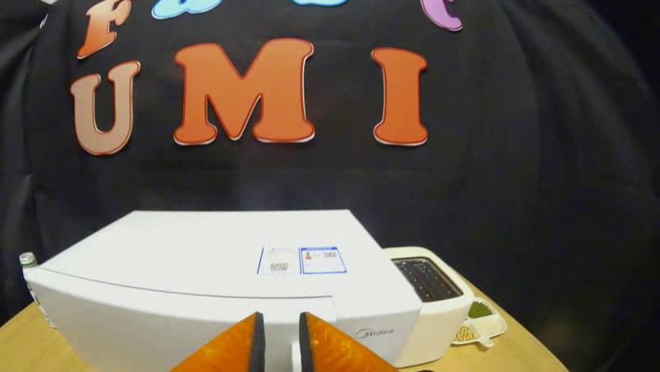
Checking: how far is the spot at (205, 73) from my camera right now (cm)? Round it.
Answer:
About 56cm.
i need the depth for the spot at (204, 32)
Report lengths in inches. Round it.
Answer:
About 21in.
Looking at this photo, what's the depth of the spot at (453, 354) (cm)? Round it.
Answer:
About 34cm.
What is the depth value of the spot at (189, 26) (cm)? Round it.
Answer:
About 53cm.
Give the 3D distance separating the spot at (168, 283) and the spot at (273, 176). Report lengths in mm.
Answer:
About 486mm.
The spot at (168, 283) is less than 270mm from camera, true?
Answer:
Yep.
